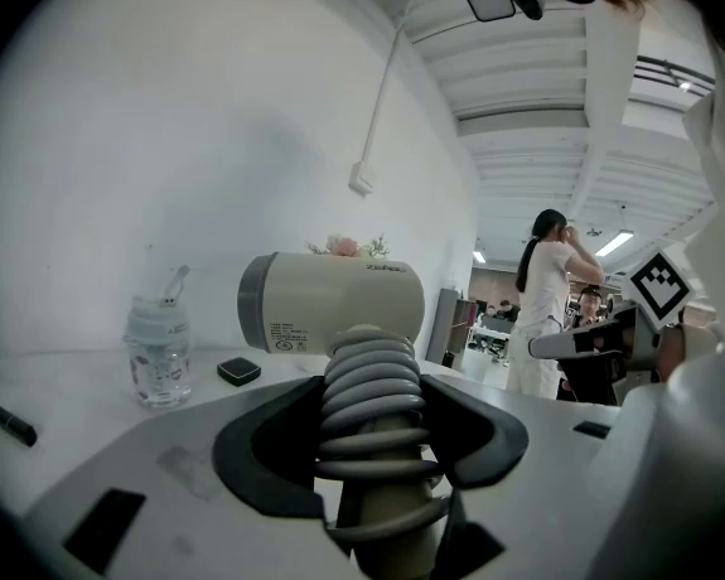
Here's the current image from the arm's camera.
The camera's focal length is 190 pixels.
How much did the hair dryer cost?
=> Can't tell from the photo
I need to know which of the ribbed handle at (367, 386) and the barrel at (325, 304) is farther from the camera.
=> barrel
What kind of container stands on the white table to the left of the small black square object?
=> Bottle
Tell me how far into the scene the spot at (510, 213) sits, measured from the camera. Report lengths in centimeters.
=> 250.8
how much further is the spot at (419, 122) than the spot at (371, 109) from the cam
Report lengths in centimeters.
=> 24.7
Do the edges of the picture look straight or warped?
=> The picture looks warped and curved, like a wide fisheye view, with dark corners.
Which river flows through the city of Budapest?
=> The Danube
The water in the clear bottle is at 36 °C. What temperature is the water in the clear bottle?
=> 36 °C
